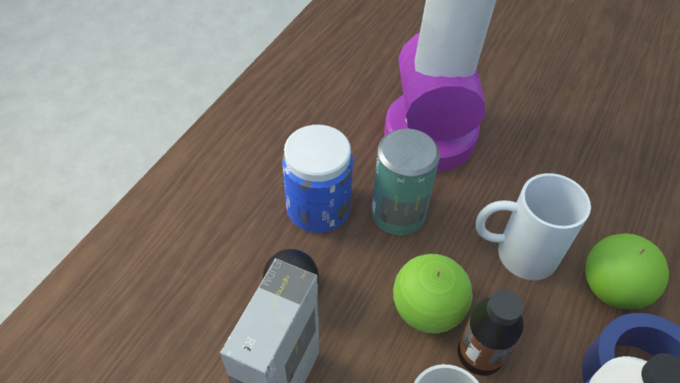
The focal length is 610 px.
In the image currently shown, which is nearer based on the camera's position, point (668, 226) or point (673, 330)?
point (673, 330)

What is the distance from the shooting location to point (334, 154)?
64.8 cm

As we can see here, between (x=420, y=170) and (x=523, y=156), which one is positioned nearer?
(x=420, y=170)

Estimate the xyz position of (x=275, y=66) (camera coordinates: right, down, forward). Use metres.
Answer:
(-0.095, -0.184, 0.895)

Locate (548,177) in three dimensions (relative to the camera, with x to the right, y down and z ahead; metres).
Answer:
(0.222, -0.015, 0.646)

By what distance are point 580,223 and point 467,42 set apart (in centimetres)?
22.1

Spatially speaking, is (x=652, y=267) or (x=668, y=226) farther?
(x=668, y=226)

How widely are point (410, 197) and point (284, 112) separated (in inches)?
10.45

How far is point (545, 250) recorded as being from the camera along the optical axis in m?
0.638

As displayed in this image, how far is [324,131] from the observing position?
2.189 ft

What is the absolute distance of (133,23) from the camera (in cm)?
202.0

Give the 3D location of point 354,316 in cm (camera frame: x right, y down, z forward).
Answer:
(1.6, 13.6, 65.9)

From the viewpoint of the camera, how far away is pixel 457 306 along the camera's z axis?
23.63 inches

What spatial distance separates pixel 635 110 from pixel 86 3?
1853 mm

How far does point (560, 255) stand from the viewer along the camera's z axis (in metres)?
0.654

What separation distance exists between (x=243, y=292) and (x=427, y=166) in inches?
9.68

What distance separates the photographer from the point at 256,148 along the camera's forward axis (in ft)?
2.622

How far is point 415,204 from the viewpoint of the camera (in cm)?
66.9

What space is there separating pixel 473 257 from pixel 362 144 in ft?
0.699

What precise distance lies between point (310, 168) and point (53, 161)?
1.275 m

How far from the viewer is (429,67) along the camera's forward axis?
2.236 ft
